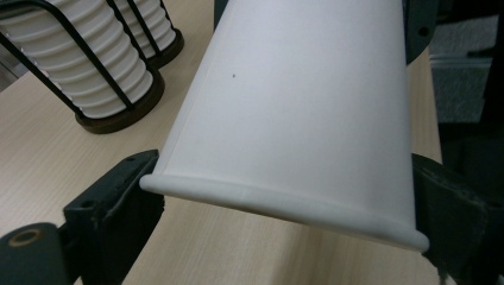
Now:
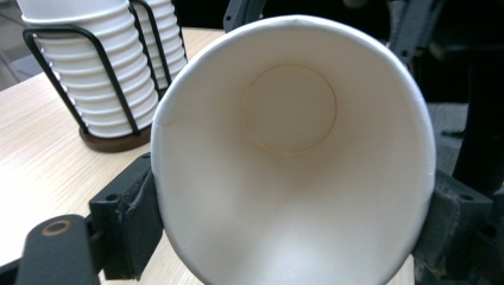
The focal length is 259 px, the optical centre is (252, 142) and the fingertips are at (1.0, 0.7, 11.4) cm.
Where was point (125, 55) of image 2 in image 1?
[94, 23]
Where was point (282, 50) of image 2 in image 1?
out of view
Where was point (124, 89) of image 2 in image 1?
[104, 62]
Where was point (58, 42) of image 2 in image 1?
[18, 20]
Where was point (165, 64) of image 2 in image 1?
[147, 30]
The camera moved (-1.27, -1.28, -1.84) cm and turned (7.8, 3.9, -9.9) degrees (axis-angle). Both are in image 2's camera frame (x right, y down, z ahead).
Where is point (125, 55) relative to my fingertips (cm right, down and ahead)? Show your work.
Same point in image 1: (94, 23)
Lens distortion: small
Corrected for the turn = (94, 23) rotated by (-7.8, -3.9, 9.9) degrees = (99, 34)
Disparity in x = 99 - 125 = -26 px
Pixels from centre = 99 - 252 = -153 px
Depth = (focal length * move right - pixels from centre * move ahead) / disparity = (259 * (-1.27) - (-153) * (-1.84)) / (-26) = (-328.93 - 281.52) / (-26) = -610.45 / (-26) = 23.5 cm
Right of the camera = (x - centre x) * depth / focal length = (125 - 252) * 23.5 / 259 = -11.5 cm
Down from the camera = (y - centre y) * depth / focal length = (55 - 142) * 23.5 / 259 = -7.9 cm
From the fingertips = (right, down, depth) - fingertips = (-11.5, -7.9, 23.5) - (1.0, 0.7, 11.4) = (-12.5, -8.6, 12.1) cm
Is that point where the fingertips would close? no
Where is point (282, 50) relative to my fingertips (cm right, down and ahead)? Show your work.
Same point in image 1: out of view, so can't triangulate
Depth by eye ≈ 7.9 cm
Right of the camera = (x - centre x) * depth / focal length = (282 - 252) * 7.9 / 259 = 0.9 cm
Down from the camera = (y - centre y) * depth / focal length = (50 - 142) * 7.9 / 259 = -2.8 cm
From the fingertips = (right, down, depth) - fingertips = (0.9, -2.8, 7.9) - (1.0, 0.7, 11.4) = (-0.1, -3.5, -3.5) cm
Is that point where the fingertips would close? no
